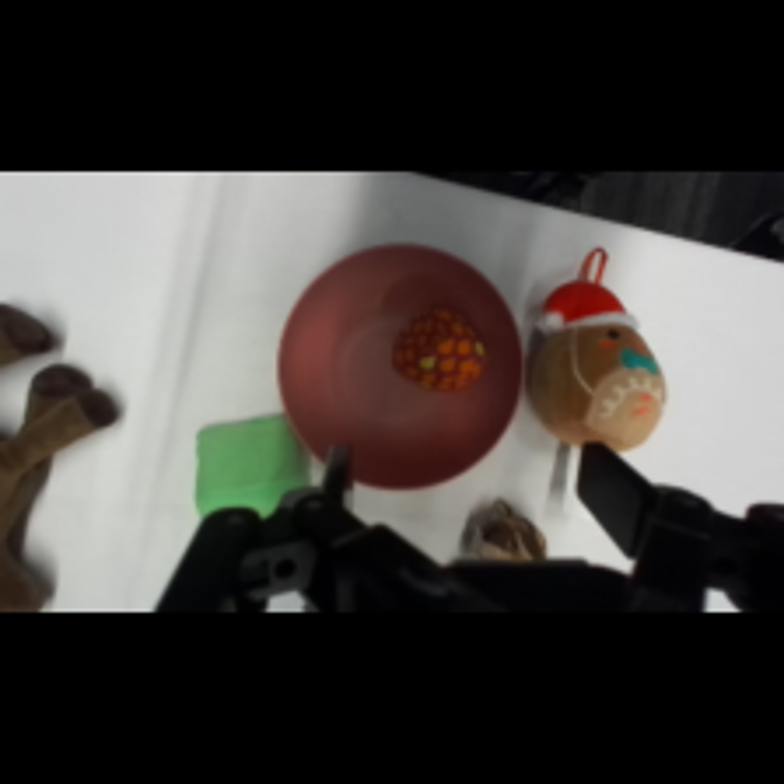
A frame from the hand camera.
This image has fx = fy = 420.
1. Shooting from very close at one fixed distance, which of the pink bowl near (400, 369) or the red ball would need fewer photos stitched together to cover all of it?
The red ball.
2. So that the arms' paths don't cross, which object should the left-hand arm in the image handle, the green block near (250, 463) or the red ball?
The green block.
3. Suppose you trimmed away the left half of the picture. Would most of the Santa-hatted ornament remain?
Yes.
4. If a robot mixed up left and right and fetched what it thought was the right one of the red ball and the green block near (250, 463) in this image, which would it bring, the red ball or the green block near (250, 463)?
The green block.
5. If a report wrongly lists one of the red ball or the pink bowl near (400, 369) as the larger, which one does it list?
The red ball.
